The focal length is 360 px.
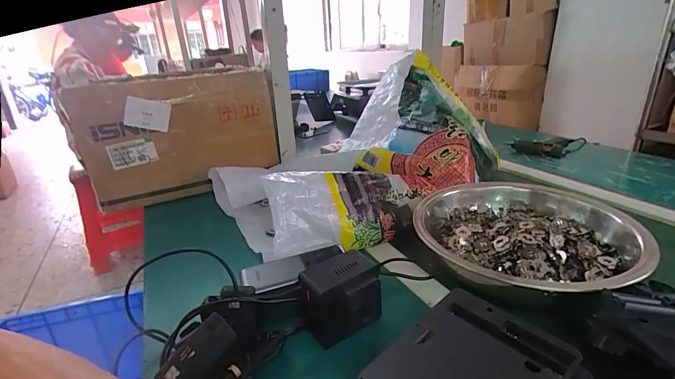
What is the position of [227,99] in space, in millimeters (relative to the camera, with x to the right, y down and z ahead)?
(-226, -186, 738)

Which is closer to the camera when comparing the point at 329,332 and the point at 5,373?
the point at 5,373

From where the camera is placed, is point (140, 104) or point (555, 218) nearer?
point (555, 218)

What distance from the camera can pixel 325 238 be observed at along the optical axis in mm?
499

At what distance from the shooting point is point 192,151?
0.75m

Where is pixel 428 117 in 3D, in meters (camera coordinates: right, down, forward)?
(0.171, -0.135, 0.671)

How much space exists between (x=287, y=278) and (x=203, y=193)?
0.45m

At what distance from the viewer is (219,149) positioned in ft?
2.53

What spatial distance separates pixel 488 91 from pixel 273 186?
92.18 inches

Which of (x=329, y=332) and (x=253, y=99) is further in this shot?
(x=253, y=99)

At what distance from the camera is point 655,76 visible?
1570 mm

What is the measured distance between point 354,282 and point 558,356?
17.6 cm

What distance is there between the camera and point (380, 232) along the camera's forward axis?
537mm

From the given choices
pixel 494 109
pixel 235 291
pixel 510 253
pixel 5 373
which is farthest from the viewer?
pixel 494 109

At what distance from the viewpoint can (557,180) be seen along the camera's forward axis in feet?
2.43

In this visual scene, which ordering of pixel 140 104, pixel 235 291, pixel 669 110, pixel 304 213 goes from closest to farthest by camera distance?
pixel 235 291 < pixel 304 213 < pixel 140 104 < pixel 669 110

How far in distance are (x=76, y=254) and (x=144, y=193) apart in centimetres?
189.4

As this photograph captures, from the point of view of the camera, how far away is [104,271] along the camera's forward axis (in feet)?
6.59

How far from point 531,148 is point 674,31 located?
3.909 ft

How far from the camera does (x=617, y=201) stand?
630 mm

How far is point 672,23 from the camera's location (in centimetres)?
147.4

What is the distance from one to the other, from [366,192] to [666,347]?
37.1 cm

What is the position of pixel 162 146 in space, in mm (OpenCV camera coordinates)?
(-357, -89, 731)
